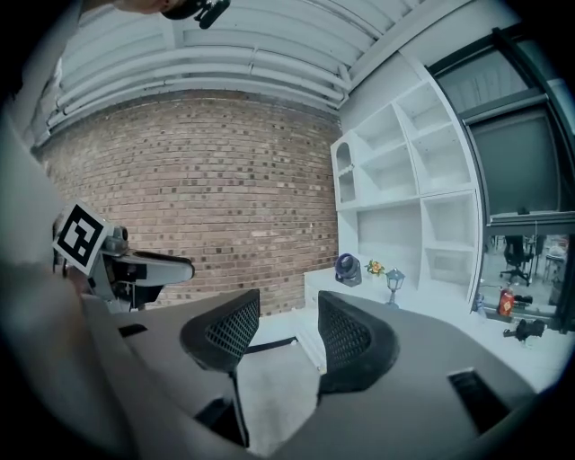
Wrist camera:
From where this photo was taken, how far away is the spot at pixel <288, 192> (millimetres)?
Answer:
approximately 1154 mm
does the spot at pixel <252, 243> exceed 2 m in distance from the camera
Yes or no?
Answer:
no
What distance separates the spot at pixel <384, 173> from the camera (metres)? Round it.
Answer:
approximately 0.92 m
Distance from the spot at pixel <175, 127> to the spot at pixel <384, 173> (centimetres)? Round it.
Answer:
approximately 179 cm
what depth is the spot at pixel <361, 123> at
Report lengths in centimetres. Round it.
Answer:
approximately 81 cm
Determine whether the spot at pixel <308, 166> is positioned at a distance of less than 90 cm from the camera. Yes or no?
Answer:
no
